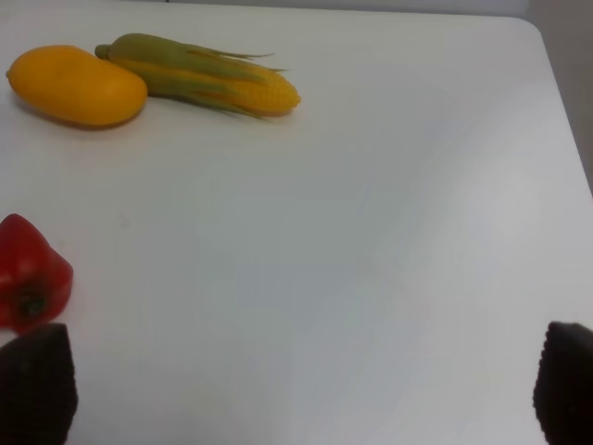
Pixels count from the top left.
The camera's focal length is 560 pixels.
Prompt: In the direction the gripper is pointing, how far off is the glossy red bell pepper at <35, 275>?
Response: 0.214 metres

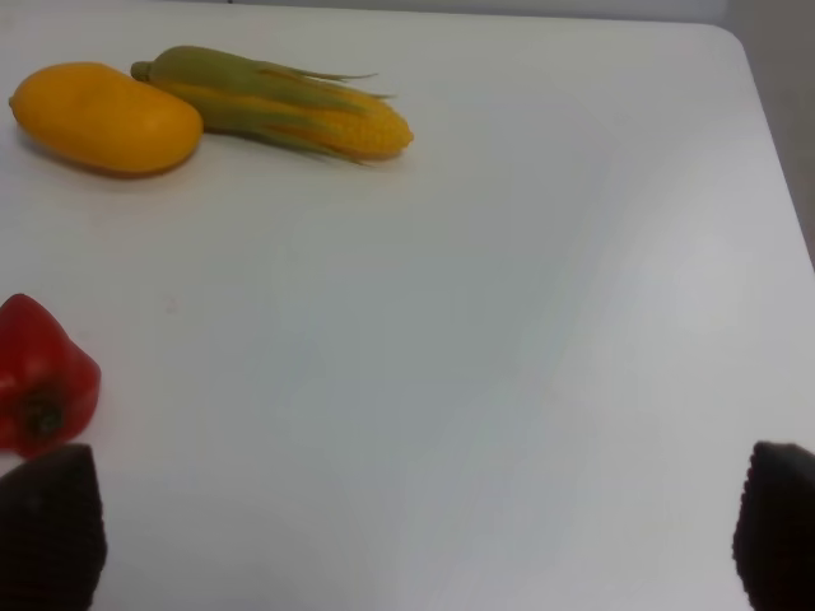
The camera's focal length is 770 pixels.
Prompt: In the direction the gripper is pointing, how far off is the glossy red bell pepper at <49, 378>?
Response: 0.214 metres

